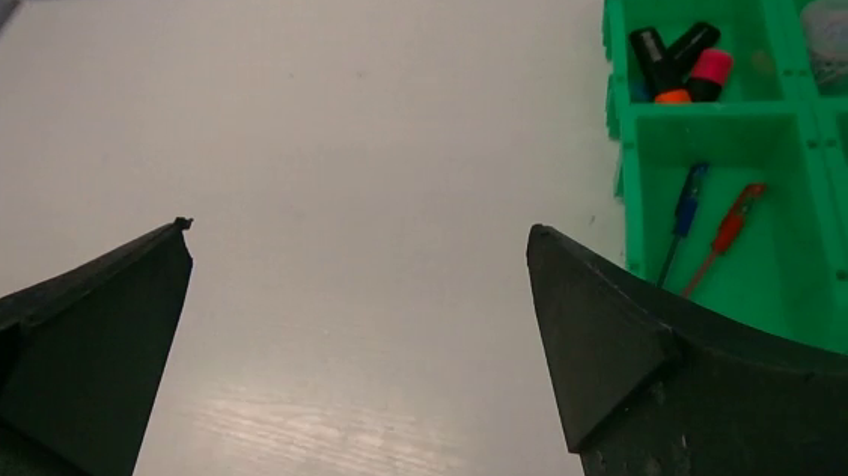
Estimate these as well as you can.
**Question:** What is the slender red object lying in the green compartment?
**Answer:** A red pen.

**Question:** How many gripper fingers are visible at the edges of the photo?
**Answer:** There are two gripper fingers visible.

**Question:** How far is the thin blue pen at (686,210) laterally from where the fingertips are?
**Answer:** 237 mm to the right.

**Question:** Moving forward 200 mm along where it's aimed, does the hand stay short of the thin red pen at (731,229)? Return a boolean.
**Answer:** False

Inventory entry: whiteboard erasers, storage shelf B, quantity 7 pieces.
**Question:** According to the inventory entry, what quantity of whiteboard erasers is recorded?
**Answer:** The recorded quantity is 7 pieces.

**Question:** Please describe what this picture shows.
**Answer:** The picture shows two black gripper fingers above a pale, mostly empty surface, with a green compartmented organizer holding pens and markers on the right.

